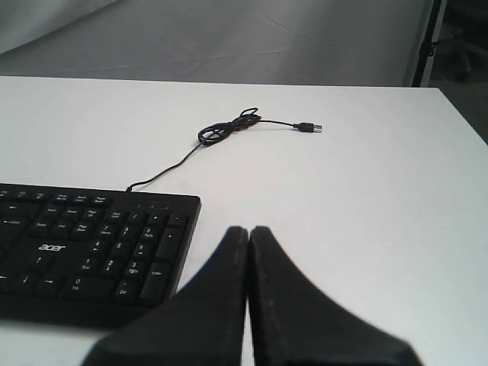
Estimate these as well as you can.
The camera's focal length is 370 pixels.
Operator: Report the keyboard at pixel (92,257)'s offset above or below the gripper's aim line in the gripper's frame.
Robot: Down by 10.0 centimetres.
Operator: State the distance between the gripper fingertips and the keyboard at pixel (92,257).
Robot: 22.5 centimetres.
